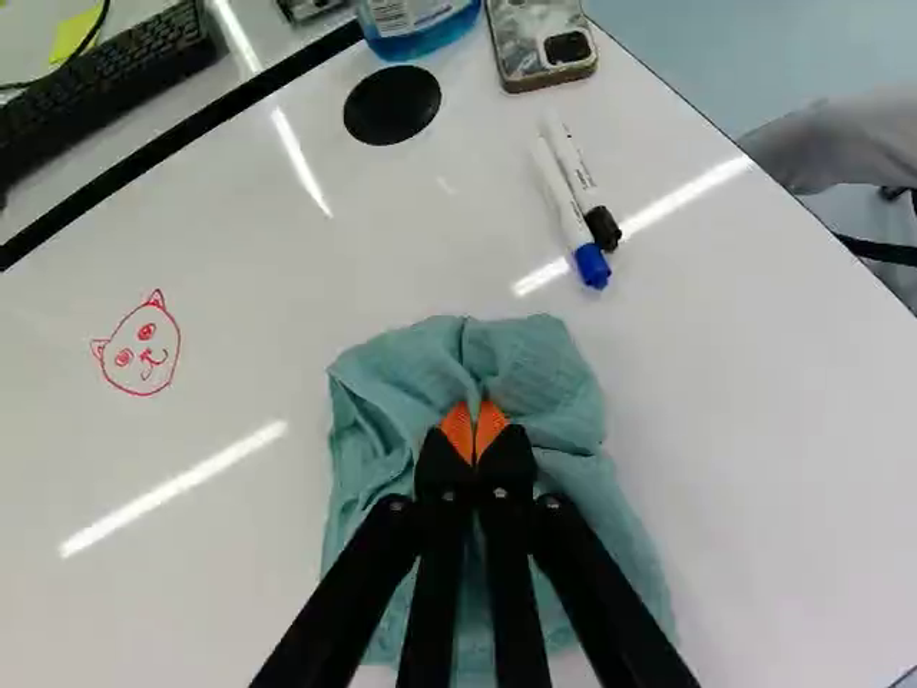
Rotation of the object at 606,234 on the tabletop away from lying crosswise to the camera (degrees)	74
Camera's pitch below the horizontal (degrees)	70
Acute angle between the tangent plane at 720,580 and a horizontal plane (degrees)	0
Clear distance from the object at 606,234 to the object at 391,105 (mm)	96
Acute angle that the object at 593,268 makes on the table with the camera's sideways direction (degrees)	73
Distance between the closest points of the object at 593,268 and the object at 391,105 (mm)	101
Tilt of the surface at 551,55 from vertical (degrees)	89
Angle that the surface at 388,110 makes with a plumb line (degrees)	89
